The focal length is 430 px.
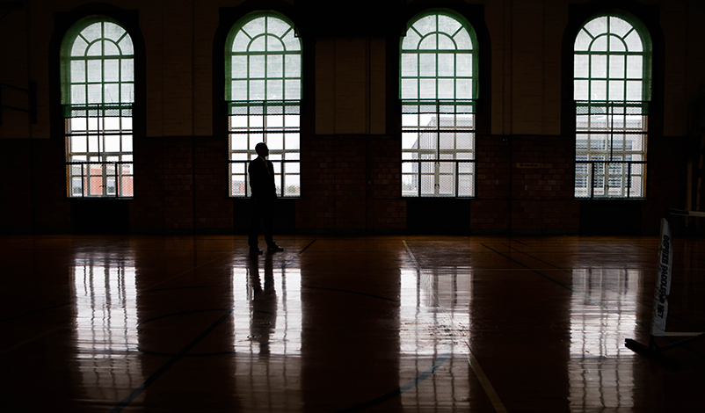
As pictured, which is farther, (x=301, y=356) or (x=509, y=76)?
(x=509, y=76)

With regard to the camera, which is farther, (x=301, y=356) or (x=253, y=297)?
(x=253, y=297)

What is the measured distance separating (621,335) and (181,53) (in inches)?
449

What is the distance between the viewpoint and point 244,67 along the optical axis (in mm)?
11188

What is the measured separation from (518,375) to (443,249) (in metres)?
5.87

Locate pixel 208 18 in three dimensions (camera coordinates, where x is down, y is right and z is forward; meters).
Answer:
(-4.87, -3.73, 11.08)

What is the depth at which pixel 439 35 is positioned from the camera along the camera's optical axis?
36.0 ft

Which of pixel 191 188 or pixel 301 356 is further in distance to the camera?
pixel 191 188

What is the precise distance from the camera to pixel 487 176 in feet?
35.8

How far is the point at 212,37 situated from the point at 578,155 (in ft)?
32.7

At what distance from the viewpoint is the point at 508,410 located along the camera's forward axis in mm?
1943

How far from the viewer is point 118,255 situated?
720 cm

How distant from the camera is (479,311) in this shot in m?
3.61

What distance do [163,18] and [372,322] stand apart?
1097 cm

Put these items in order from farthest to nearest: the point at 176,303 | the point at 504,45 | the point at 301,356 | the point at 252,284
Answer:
the point at 504,45 → the point at 252,284 → the point at 176,303 → the point at 301,356

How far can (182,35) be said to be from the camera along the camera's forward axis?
11078 mm

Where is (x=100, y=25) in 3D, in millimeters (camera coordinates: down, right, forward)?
(-4841, -6749, 11430)

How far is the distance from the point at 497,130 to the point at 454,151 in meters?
1.21

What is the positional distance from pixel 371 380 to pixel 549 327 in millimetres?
1638

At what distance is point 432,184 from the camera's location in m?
11.0

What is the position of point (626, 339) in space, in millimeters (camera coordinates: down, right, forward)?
(877, 1803, 2809)

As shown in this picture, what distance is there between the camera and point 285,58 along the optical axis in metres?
11.1

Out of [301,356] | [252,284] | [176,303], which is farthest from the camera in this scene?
[252,284]
